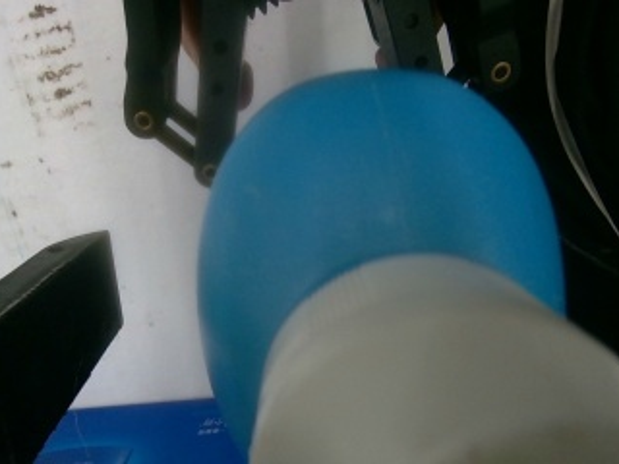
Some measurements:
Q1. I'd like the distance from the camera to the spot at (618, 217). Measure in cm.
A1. 36.6 cm

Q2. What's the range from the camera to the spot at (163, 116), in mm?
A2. 109 mm

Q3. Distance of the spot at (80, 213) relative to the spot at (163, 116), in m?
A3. 0.190 m

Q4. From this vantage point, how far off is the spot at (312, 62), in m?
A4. 0.244 m

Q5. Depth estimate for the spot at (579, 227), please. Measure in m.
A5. 0.381 m

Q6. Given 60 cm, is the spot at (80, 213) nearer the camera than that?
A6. yep

